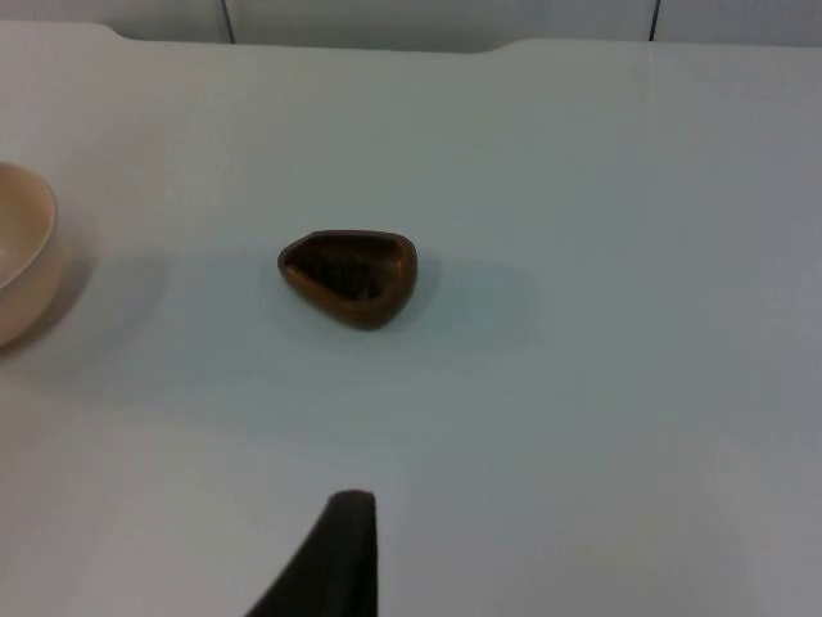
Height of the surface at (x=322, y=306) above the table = 1.8 centimetres
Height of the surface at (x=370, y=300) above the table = 2.4 centimetres
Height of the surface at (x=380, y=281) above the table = 1.5 centimetres
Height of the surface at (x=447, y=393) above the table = 0.0 centimetres
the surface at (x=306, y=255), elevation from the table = 2.1 centimetres
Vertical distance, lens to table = 38.6 centimetres
